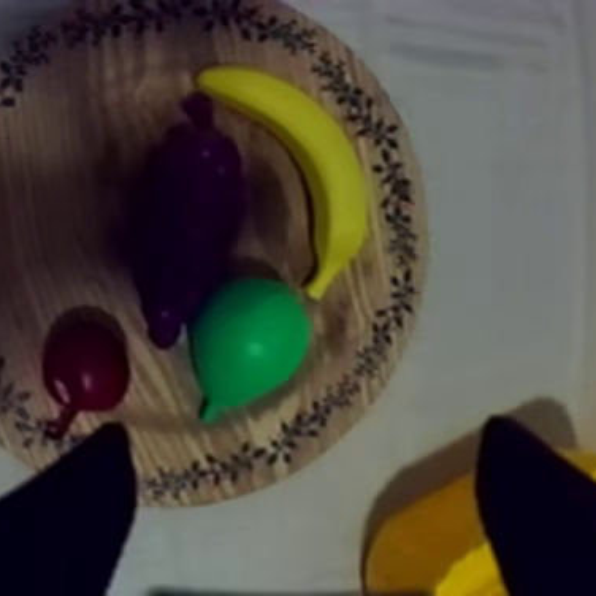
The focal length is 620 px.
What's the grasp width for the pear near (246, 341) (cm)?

6.3 centimeters

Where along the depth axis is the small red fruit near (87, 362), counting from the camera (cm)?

27.9 centimeters

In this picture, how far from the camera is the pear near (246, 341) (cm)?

30.1 centimeters

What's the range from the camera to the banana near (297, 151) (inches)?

13.3 inches

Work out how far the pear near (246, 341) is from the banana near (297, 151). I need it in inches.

4.4 inches

